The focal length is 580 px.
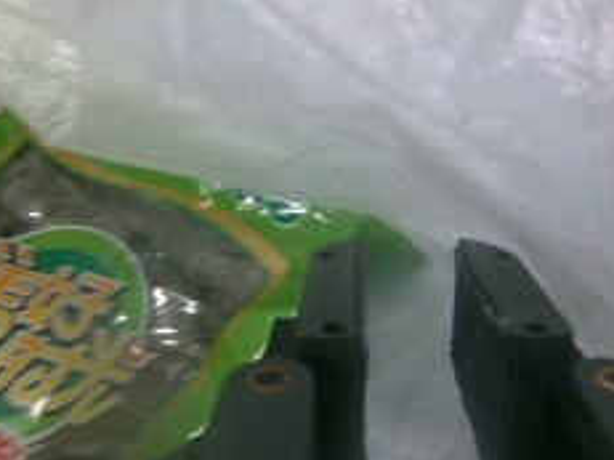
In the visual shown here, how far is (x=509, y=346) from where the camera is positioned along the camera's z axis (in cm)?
6.9

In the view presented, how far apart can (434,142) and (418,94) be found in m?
0.02

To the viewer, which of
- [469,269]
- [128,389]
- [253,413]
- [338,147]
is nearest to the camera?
[253,413]

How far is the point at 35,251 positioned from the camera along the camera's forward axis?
0.14 meters

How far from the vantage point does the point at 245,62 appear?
0.573 ft

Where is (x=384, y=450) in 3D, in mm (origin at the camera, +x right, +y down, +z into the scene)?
(15, 42, 108)

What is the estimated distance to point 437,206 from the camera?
0.14 meters

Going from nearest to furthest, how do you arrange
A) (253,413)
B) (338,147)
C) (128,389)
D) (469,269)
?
(253,413)
(469,269)
(128,389)
(338,147)

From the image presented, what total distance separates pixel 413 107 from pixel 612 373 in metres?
0.11

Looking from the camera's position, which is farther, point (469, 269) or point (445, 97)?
point (445, 97)

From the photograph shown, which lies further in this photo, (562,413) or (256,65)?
(256,65)

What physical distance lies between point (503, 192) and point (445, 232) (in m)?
0.02

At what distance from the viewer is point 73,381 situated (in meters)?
0.12

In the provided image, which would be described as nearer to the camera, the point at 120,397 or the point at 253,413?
the point at 253,413

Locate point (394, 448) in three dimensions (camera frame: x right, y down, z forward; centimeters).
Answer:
(1.7, 4.1, 10.6)

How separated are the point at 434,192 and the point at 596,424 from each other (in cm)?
9.0

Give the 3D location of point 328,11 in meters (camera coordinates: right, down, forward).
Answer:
(0.007, -0.068, 0.182)

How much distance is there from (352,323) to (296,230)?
0.05 metres

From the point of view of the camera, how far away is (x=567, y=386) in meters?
0.07

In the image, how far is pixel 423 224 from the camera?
0.14m

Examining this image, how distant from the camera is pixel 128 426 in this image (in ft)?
0.35

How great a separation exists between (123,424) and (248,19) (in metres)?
0.13

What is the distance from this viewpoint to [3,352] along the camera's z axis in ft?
0.43
